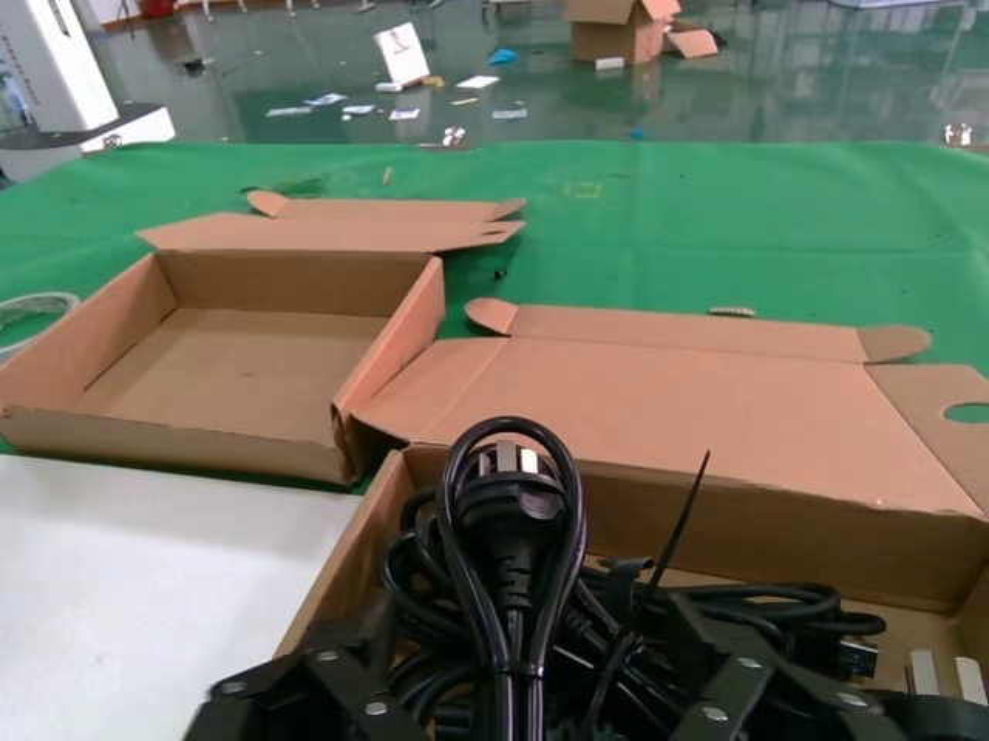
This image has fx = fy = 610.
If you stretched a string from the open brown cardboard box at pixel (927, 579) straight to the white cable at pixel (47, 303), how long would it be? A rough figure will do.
Roughly 25 inches.
